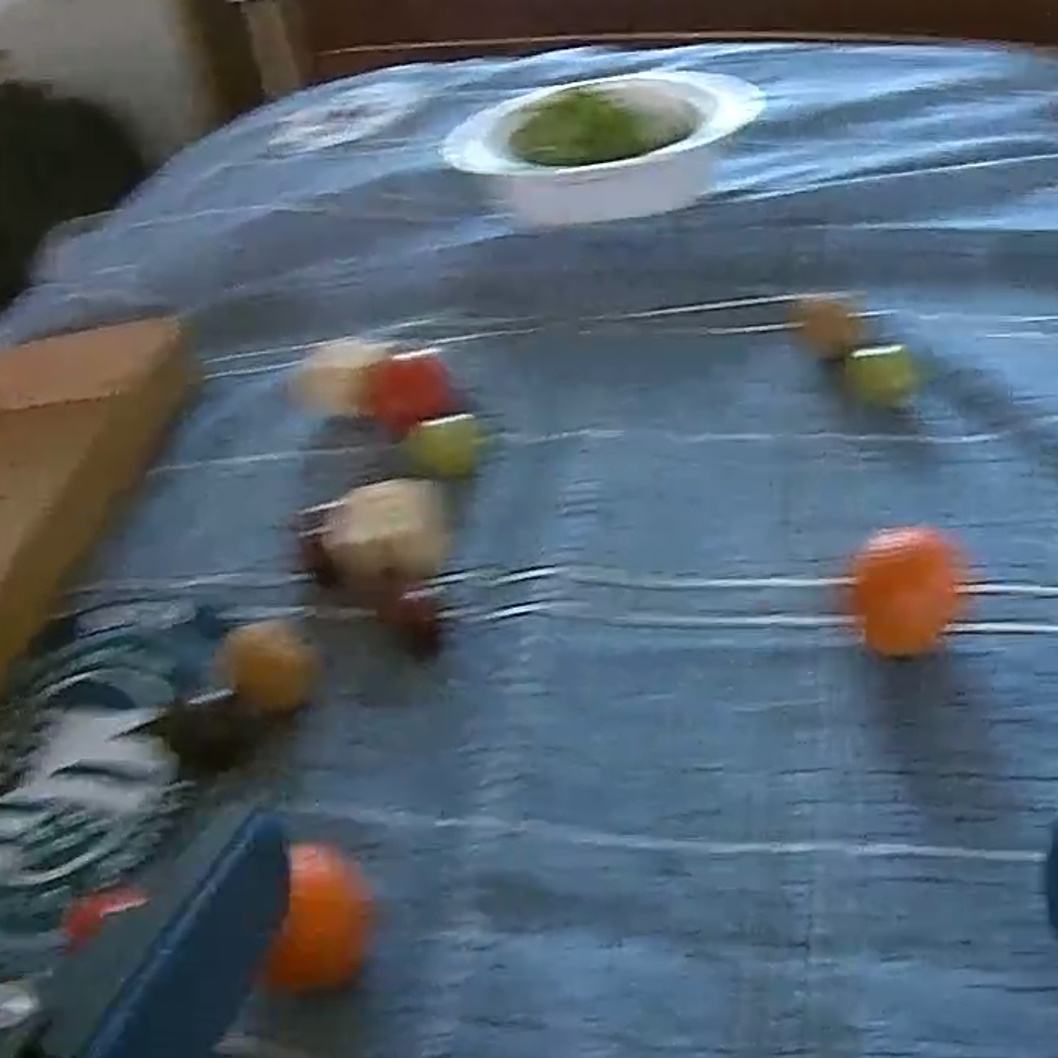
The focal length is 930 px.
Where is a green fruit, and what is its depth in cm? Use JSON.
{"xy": [446, 445], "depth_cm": 31.2}
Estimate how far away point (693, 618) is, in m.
0.26
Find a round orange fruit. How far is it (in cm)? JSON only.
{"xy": [912, 573], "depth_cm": 22.3}
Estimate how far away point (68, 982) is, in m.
0.07
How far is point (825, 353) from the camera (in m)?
0.33
